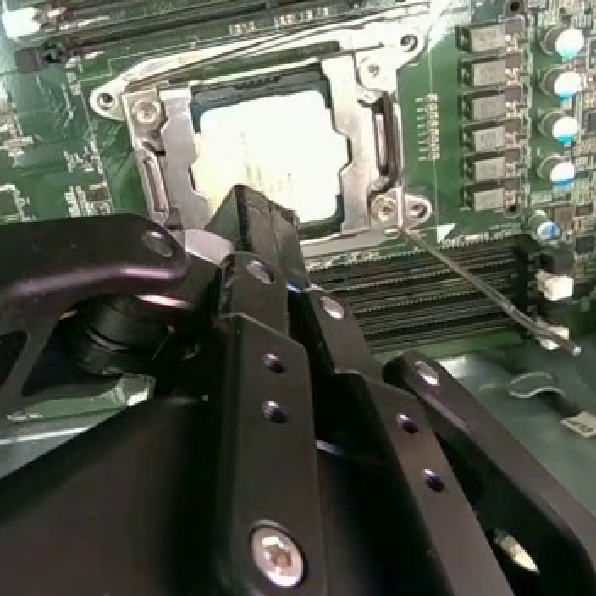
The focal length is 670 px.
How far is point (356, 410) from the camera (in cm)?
9.7
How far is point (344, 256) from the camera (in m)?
0.237
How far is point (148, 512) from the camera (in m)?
0.070
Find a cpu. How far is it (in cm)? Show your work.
Location: (263, 151)
Opposite edges: (196, 143), (347, 160)
Size in pixels = √((347 - 196)² + (160 - 143)²) = 152 px
Actual size ≈ 4.9 cm
Distance from the camera = focal length · actual size / size in pixels = 670 · 4.9 / 152 = 21.6 cm
